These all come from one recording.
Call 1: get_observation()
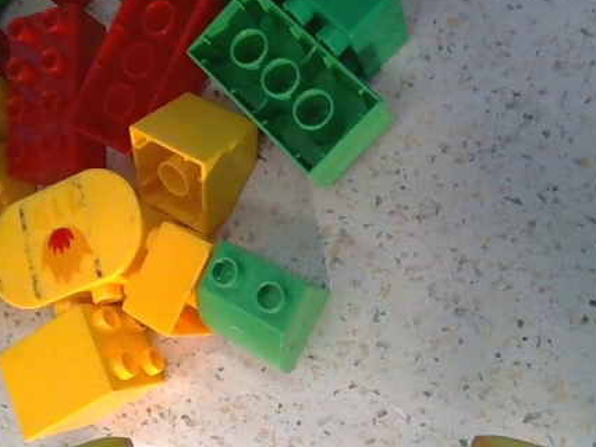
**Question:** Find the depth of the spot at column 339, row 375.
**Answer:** ~177mm

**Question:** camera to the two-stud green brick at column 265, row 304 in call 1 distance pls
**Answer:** ~157mm

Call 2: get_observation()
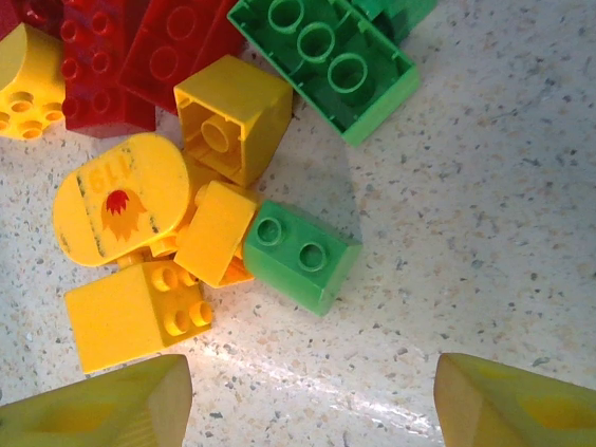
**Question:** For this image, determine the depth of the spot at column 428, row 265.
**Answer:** ~145mm

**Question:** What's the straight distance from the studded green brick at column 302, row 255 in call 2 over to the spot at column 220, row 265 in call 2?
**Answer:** ~28mm

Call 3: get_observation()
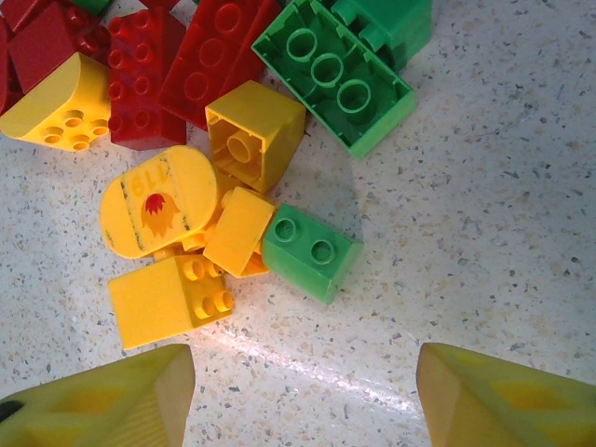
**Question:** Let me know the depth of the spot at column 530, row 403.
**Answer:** ~71mm

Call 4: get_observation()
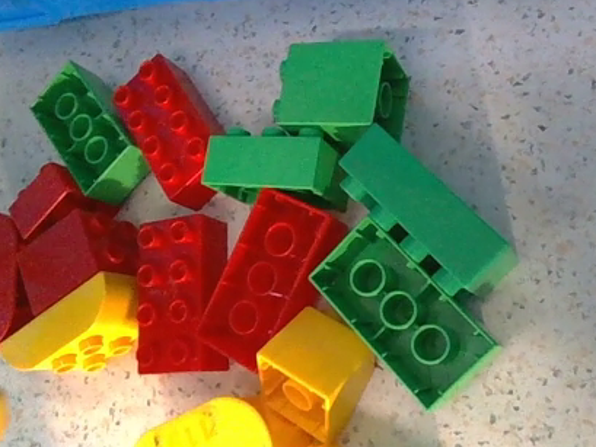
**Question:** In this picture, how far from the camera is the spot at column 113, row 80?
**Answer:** ~306mm

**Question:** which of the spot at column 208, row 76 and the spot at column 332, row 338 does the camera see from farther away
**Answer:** The spot at column 208, row 76

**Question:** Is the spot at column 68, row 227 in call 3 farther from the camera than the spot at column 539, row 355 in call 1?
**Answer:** Yep

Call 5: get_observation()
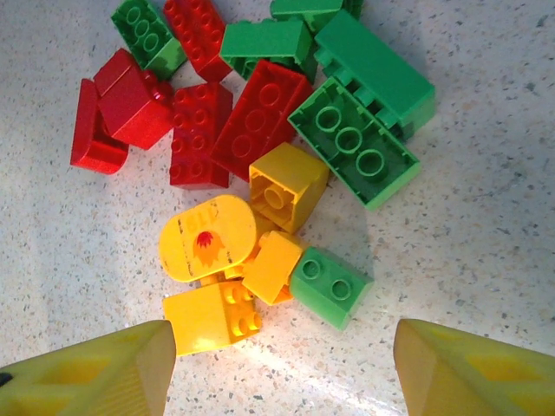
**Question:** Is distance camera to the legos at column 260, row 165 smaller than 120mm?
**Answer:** Nope

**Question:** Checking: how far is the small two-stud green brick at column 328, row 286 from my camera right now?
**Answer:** ~154mm

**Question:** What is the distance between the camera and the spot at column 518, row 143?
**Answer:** ~156mm

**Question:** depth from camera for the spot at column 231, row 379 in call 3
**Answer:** ~176mm

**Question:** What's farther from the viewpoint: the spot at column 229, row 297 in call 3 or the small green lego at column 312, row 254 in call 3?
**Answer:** The spot at column 229, row 297 in call 3

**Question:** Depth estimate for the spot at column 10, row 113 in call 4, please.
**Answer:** ~336mm

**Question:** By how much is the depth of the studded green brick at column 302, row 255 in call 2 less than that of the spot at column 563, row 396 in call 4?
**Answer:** 48mm

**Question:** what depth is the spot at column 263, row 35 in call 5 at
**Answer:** ~181mm

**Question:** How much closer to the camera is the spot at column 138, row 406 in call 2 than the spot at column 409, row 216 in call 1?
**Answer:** 111mm

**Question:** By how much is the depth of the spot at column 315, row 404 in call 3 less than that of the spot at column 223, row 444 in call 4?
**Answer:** 34mm

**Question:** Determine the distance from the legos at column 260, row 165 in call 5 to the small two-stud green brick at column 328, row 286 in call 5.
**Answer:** ~69mm

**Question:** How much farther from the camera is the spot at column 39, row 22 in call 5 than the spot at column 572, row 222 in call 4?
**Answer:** 137mm

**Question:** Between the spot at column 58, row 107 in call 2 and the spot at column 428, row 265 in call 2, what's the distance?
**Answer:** ~177mm

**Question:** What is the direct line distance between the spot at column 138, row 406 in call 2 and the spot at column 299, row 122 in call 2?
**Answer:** ~120mm

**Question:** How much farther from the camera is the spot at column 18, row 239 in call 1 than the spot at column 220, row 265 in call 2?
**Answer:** 47mm

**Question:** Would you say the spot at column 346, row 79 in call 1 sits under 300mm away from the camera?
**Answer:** Yep

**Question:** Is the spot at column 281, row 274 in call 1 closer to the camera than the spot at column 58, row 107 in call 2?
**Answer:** Yep

